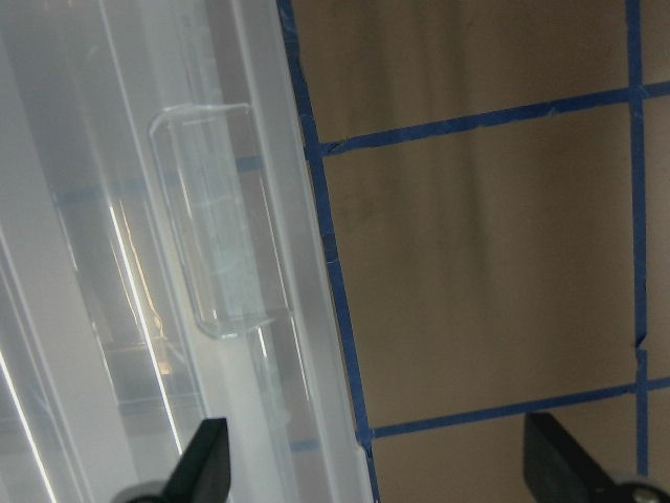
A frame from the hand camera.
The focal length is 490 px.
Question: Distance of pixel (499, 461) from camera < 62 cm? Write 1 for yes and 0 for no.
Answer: 1

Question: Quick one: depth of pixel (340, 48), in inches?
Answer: 13.4 in.

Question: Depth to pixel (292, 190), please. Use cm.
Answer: 19.8 cm.

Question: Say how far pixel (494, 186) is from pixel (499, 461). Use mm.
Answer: 243 mm.

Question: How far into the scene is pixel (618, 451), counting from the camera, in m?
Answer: 0.429 m.

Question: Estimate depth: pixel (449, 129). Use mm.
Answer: 356 mm.

